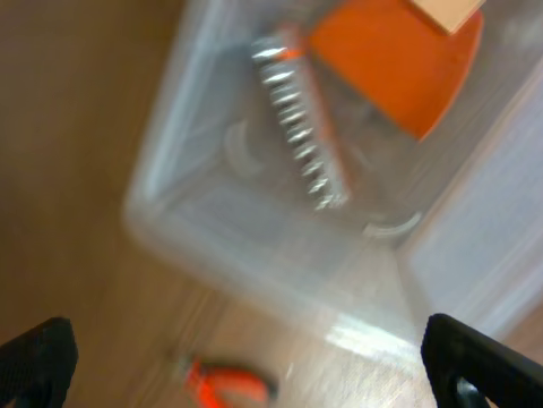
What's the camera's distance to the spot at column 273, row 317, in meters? 0.330m
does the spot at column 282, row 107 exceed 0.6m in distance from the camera no
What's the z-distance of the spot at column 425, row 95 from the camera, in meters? 0.244m
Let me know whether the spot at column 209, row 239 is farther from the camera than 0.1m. yes
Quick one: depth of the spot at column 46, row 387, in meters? 0.080m
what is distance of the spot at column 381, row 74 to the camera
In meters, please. 0.245m
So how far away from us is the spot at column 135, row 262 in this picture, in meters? 0.336m
